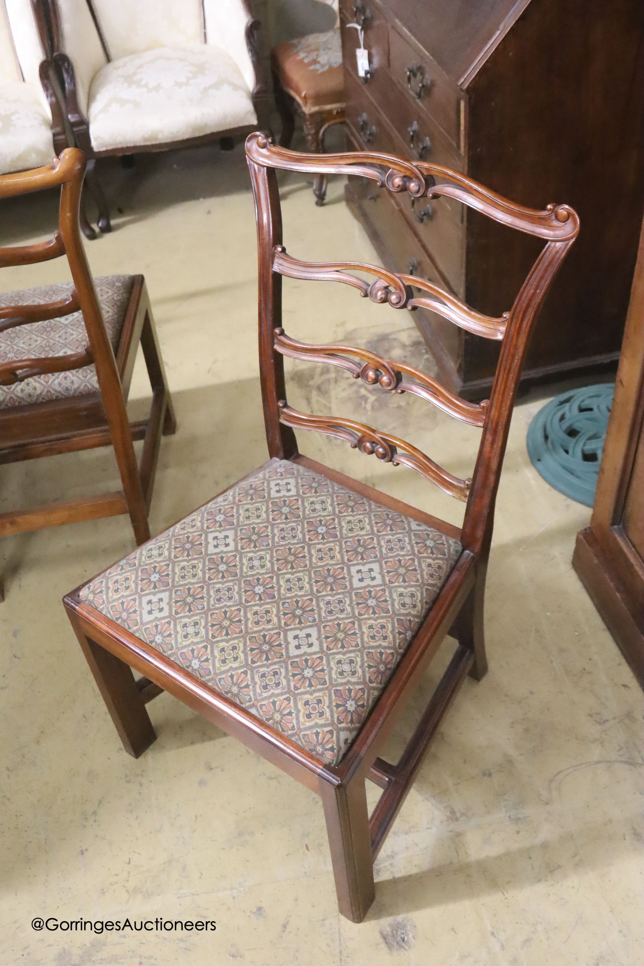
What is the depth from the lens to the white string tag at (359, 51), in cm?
223.2
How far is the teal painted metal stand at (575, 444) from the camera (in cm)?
193.9
